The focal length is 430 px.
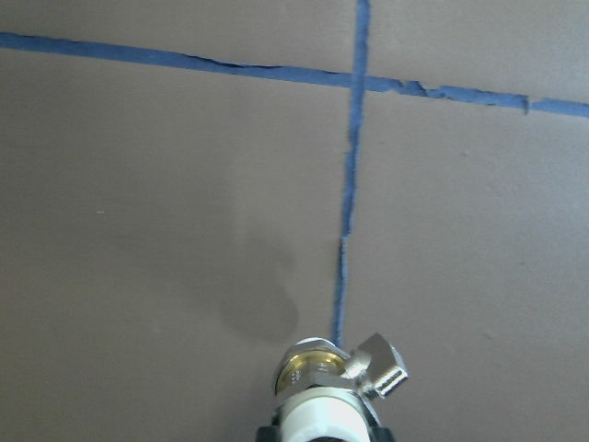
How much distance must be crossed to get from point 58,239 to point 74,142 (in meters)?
0.061

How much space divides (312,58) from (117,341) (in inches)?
8.65

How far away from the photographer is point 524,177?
30.4cm

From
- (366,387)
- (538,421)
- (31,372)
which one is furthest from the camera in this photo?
(538,421)

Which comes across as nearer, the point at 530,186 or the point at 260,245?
the point at 260,245

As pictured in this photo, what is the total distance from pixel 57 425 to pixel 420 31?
0.345m

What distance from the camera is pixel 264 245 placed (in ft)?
0.909

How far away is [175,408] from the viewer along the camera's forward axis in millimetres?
266

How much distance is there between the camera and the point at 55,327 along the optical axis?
0.258m

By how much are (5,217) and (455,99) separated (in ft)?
0.986

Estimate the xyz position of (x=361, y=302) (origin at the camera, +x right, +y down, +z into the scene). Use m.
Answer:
(0.044, 0.052, 0.284)

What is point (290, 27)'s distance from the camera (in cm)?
28.4

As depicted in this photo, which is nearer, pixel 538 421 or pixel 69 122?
pixel 69 122

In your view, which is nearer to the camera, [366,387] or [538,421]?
[366,387]

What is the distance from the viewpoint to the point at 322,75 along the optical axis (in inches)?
11.26

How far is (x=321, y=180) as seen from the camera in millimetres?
284

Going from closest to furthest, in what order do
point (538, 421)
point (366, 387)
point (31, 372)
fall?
point (366, 387)
point (31, 372)
point (538, 421)

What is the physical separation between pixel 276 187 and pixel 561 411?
25.6 centimetres

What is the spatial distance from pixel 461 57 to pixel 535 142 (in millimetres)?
80

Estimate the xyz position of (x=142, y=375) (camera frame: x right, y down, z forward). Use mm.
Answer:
(-94, 94, 264)

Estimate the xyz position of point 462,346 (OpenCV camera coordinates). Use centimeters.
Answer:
(11.5, 8.4, 29.3)

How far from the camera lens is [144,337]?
0.265 metres

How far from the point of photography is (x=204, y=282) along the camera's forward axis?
27.1cm
